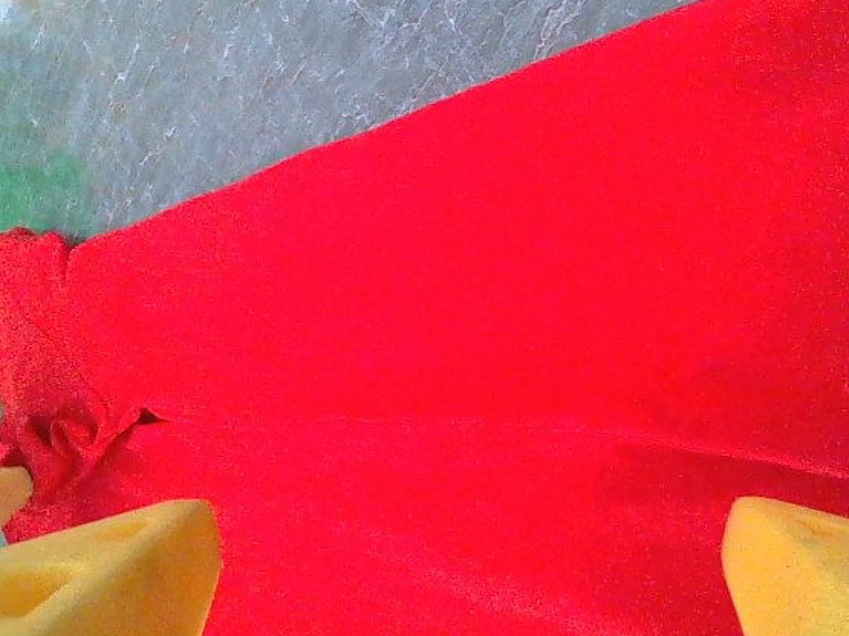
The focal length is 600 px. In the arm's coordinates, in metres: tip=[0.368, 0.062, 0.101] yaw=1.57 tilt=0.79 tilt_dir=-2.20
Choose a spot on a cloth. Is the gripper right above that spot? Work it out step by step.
Cloth: pixel (470, 361)
Where the gripper would land: (661, 434)
Offset right in the picture ~ -0.059 m
Offset up in the picture ~ 0.015 m
Picture right, in the arm's axes = (cos(yaw), sin(yaw)) = (cos(1.57), sin(1.57)) = (0.001, 1.000)
Picture up, in the arm's axes = (-sin(yaw), cos(yaw)) = (-1.000, 0.001)
Move = offset right * picture right + offset up * picture up = -0.059 * (0.001, 1.000) + 0.015 * (-1.000, 0.001) = (-0.015, -0.059) m
New position = tip + move = (0.368, 0.062) + (-0.015, -0.059) = (0.353, 0.003) m
Length of the move = sqrt((-0.015)**2 + (-0.059)**2) = 0.061 m
Lined up (within 0.02 m)? 0.061 >= 0.02, so no
